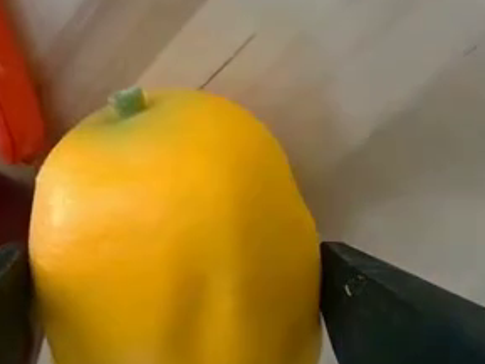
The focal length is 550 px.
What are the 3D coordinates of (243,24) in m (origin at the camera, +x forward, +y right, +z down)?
(0.110, 0.000, -0.031)

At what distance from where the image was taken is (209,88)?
11.7 centimetres

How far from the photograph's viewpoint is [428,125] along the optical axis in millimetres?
115

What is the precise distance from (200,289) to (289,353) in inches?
0.96

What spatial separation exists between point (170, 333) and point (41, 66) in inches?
2.84

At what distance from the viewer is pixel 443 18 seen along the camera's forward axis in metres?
0.105

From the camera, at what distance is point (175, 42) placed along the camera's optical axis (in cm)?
11.3

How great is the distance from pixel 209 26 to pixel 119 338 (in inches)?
2.51

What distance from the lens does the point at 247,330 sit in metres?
0.088

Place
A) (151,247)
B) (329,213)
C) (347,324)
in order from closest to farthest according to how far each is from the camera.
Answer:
(151,247)
(347,324)
(329,213)

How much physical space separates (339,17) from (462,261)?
0.199 feet

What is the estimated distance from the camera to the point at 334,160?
12.2cm

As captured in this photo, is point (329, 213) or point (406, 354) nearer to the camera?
point (406, 354)

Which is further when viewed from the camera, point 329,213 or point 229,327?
point 329,213

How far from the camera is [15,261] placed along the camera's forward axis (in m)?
0.090

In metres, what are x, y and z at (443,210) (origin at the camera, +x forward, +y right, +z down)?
(0.124, 0.041, 0.006)

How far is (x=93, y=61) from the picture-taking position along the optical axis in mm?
118

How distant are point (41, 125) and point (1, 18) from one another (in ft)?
0.083

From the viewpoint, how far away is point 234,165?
85 millimetres

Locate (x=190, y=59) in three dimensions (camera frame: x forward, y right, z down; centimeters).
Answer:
(11.5, -1.1, -2.6)

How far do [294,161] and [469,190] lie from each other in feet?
0.114

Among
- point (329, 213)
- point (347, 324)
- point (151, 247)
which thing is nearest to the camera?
point (151, 247)

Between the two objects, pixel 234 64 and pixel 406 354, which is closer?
pixel 406 354
